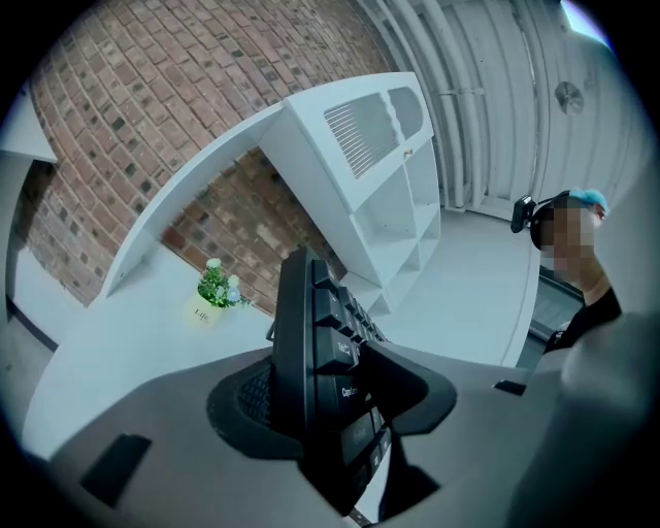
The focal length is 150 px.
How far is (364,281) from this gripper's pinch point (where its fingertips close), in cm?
68.3

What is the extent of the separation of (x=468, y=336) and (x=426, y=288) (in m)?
0.505

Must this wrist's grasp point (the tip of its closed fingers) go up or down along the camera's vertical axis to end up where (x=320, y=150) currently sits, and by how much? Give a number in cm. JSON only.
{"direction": "up", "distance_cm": 30.9}

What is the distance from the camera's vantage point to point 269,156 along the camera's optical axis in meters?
0.439

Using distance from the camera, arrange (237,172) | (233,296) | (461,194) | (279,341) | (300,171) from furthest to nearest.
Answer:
(461,194) > (237,172) > (300,171) > (233,296) > (279,341)

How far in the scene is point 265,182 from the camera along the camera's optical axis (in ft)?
1.748

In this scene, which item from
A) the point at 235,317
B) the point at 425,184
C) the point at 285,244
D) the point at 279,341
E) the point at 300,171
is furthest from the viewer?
the point at 425,184

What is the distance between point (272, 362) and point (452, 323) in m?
1.309

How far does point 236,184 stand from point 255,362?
2.004ft

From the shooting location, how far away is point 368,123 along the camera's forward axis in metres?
0.345

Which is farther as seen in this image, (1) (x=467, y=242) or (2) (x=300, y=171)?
(1) (x=467, y=242)

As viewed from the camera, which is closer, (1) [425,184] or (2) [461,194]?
(1) [425,184]

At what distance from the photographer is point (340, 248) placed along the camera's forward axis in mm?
687

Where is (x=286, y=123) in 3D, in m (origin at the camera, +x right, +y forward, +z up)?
(-0.101, 0.271, 0.322)

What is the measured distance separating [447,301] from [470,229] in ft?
2.823

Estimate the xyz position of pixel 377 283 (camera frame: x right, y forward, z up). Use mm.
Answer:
(217, 698, -82)

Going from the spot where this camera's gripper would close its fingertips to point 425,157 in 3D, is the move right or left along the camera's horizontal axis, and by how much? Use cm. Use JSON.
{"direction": "right", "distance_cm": 49.3}

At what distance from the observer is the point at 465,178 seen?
3.682ft

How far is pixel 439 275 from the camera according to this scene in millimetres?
1185

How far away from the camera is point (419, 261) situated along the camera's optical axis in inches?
34.97

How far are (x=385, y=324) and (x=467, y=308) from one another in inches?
25.61

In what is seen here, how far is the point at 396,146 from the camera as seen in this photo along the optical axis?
0.425 metres

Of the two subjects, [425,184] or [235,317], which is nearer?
[235,317]

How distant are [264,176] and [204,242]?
334mm

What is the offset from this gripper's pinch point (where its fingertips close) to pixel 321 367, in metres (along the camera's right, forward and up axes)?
(-0.013, -0.039, 0.001)

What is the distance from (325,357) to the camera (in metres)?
0.073

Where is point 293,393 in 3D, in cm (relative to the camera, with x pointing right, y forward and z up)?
(-1.8, 6.1, -6.1)
